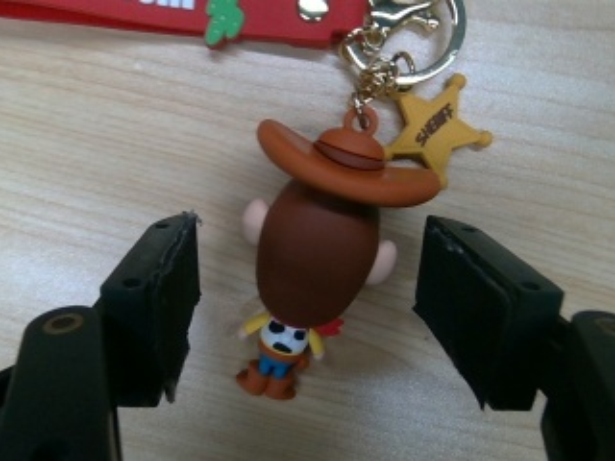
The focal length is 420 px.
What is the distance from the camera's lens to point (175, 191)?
110 mm

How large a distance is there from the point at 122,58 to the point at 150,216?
0.139 feet

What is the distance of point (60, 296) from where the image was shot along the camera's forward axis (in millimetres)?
110

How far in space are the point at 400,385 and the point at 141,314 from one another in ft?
0.265

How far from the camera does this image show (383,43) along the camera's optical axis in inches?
4.28

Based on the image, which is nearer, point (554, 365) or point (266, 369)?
point (554, 365)

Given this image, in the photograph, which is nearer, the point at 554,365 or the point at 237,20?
the point at 554,365

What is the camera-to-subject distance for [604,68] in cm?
11.5

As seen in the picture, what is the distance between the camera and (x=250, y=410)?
0.116 meters

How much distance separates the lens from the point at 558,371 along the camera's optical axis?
0.069 meters

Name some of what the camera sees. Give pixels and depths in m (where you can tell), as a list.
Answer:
- yellow sheriff star (437, 125): 0.110 m
- red strap (154, 18)
- cowboy figure keychain (318, 264): 0.091 m

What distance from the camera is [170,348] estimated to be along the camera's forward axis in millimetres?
73

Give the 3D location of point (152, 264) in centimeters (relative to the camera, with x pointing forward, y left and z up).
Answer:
(7.0, 2.7, -0.6)

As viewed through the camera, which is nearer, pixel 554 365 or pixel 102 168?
pixel 554 365

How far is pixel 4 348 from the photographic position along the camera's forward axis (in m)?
0.110

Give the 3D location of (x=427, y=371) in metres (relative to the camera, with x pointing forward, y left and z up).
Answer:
(0.119, -0.033, -0.039)

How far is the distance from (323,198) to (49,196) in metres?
0.076
